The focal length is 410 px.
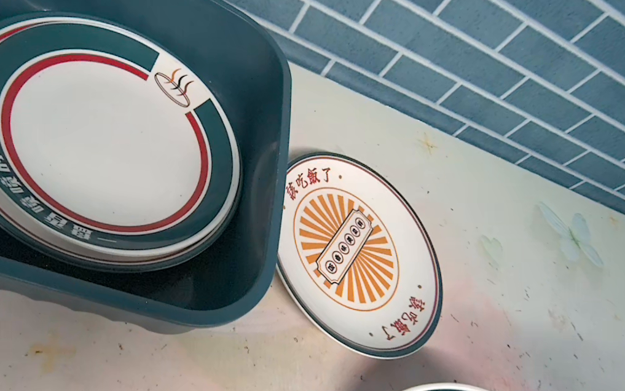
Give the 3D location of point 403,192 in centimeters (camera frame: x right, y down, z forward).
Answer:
(9.2, 0.1, 47.4)

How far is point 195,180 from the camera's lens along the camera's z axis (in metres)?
0.299

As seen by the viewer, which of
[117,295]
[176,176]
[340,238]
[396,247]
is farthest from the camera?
[396,247]

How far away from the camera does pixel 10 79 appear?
24.7 cm

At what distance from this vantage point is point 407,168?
19.65 inches

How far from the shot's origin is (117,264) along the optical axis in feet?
0.732

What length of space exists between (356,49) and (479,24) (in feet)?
0.415

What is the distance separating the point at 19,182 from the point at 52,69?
93mm

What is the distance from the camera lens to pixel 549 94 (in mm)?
599

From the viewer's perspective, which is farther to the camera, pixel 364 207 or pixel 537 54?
pixel 537 54

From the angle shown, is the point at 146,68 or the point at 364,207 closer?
the point at 146,68

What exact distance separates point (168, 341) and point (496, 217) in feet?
1.436

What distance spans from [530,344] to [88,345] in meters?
0.432

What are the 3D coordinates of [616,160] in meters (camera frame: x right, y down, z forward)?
(0.429, -0.040, 0.709)

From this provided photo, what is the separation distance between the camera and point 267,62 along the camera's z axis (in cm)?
34.4

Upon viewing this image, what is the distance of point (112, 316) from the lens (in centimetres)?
22.1

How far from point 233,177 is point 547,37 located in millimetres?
407

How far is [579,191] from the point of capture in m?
0.767

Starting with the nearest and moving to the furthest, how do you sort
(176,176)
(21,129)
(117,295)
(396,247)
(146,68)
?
(117,295), (21,129), (176,176), (146,68), (396,247)

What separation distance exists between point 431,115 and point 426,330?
0.321 metres

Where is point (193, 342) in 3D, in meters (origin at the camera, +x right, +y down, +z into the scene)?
(-0.080, 0.091, 0.257)

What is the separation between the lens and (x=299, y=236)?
353 millimetres

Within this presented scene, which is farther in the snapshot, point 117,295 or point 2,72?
point 2,72
